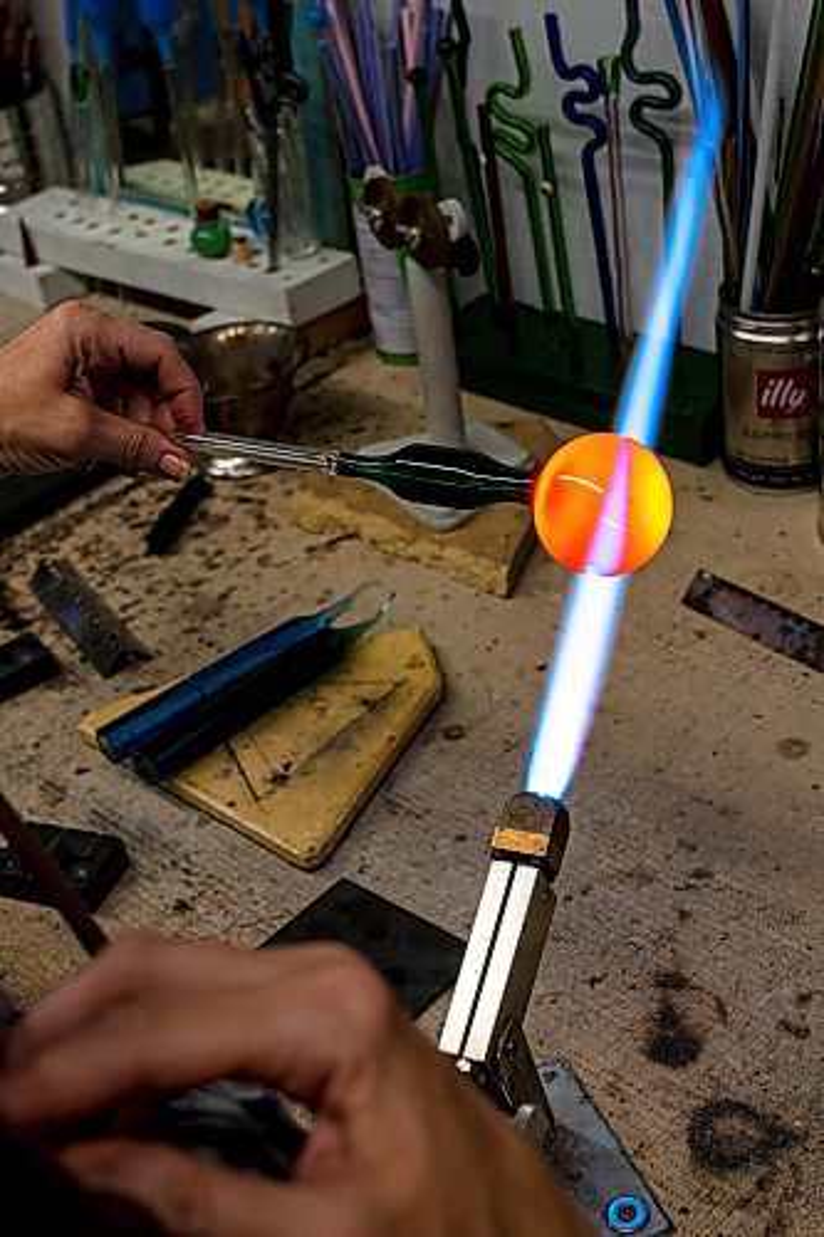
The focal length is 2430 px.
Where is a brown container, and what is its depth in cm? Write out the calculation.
Position in the image: (770, 397)
Endpoints: (765, 315), (775, 488)
Apparent size = sqrt((775 - 765)^2 + (488 - 315)^2) = 173 px
True size ≈ 10.9 cm
Distance = focal length * true size / apparent size = 2430 * 10.9 / 173 = 153.1 cm
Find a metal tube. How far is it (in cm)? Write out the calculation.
Position in the image: (436, 355)
Endpoints: (416, 263), (449, 446)
Apparent size = sqrt((449 - 416)^2 + (446 - 263)^2) = 186 px
True size ≈ 12.1 cm
Distance = focal length * true size / apparent size = 2430 * 12.1 / 186 = 158.1 cm
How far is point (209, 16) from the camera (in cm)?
183.6
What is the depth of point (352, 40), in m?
1.652
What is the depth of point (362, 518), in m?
1.595
